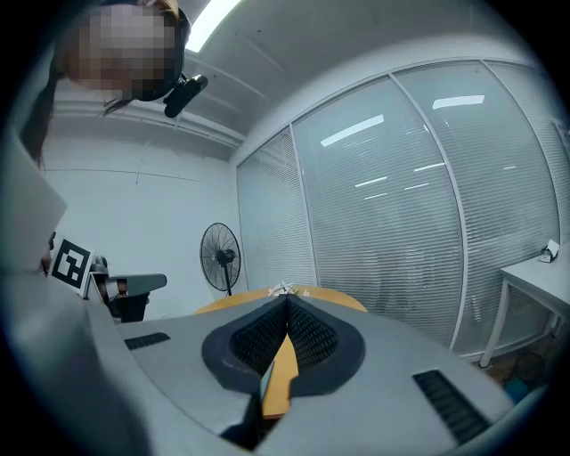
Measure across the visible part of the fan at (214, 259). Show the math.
Real size: about 44.4 cm
Opposite edges: (200, 259), (240, 259)
Size in the image = 240 - 200 = 40 px
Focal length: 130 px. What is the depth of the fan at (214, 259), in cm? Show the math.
Distance = focal length * real size / size in the image = 130 * 44.4 / 40 = 144.3 cm
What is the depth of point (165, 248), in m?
1.241
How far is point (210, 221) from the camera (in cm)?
170.6
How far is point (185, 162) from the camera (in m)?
1.554
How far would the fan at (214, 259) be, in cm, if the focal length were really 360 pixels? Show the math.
Distance = focal length * real size / size in the image = 360 * 44.4 / 40 = 399.6 cm
